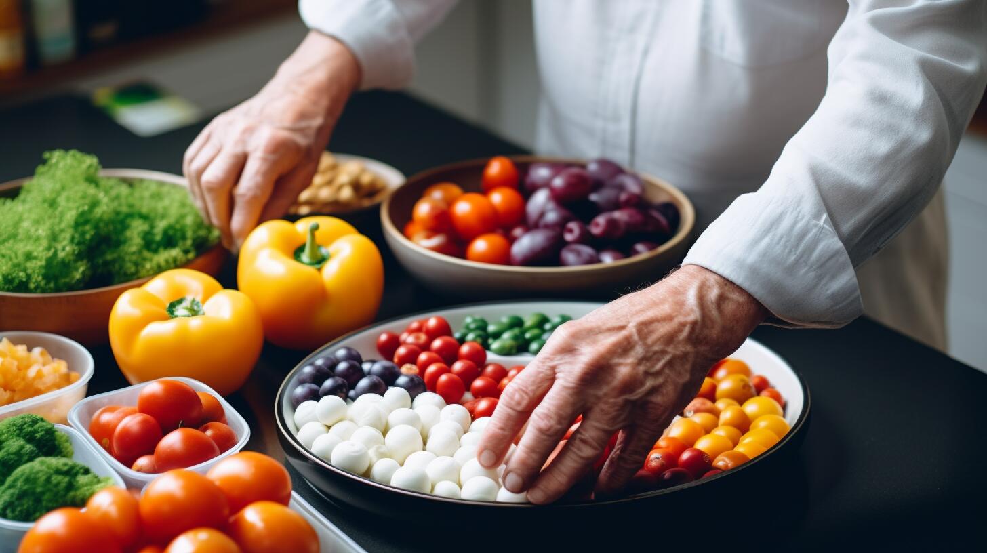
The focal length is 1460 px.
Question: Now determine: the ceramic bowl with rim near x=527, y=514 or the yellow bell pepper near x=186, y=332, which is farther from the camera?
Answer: The yellow bell pepper

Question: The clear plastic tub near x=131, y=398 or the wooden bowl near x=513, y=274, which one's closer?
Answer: The clear plastic tub

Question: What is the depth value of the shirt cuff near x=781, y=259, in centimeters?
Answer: 86.3 cm

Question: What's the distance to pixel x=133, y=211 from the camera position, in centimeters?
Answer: 106.4 cm

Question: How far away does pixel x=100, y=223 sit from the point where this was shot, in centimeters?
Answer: 102.2 cm

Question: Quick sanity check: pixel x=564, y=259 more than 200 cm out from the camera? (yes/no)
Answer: No

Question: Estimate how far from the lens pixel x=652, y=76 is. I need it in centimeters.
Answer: 116.7 cm

